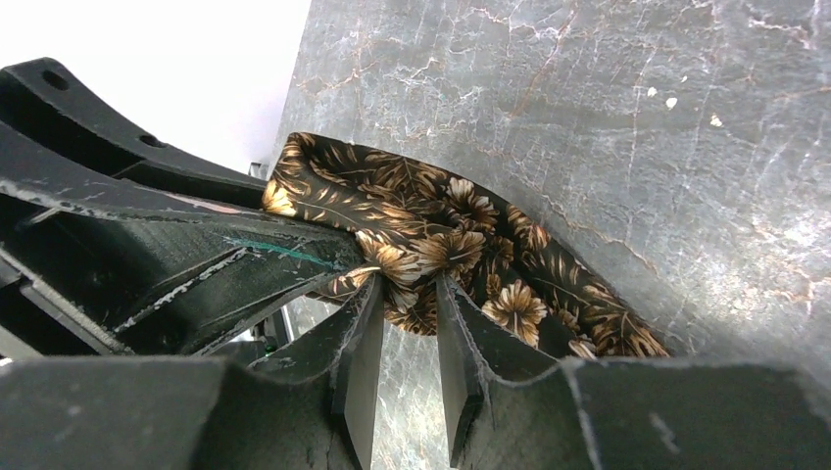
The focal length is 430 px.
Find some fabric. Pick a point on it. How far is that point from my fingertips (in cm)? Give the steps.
Where the fingertips would meet: at (408, 284), depth ≈ 15.0 cm
Fabric: at (434, 225), depth ≈ 13.7 cm
Ahead = object depth − fingertip depth = 13.7 − 15.0 = -1.3 cm
Right of the fingertips ≈ 0.8 cm
Down from the fingertips ≈ -2.0 cm
Total distance = √(ahead² + right² + down²) = √((-1.3)² + 0.8² + (-2.0)²) = 2.5 cm
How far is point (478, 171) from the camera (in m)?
0.18
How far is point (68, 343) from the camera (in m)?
0.13
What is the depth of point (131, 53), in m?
0.44
